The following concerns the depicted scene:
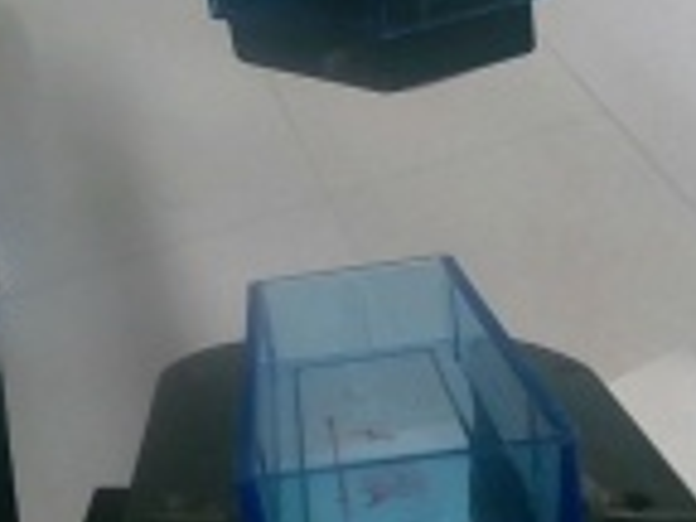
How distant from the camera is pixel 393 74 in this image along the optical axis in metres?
0.115

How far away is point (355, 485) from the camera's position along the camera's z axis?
8.0 cm

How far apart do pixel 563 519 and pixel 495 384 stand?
0.050 feet

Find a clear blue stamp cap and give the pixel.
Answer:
[408, 432]

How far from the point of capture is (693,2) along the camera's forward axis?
0.374m

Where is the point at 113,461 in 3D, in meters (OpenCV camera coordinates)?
(-0.060, 0.051, 0.261)

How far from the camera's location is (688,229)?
0.968 feet

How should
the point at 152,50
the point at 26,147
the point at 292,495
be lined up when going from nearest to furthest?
the point at 292,495 < the point at 26,147 < the point at 152,50

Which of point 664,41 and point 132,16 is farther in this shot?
point 132,16

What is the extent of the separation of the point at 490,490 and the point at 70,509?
0.194 m

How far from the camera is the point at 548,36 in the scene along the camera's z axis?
1.217 feet

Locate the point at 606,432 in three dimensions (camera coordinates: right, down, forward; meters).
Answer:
(0.021, 0.014, 0.088)

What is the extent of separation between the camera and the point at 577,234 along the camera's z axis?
299 mm

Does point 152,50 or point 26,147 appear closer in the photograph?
point 26,147

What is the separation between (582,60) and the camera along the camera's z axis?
359 mm

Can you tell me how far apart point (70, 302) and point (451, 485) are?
0.244m

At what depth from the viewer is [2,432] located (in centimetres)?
30.8

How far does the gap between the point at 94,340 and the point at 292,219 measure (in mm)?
70
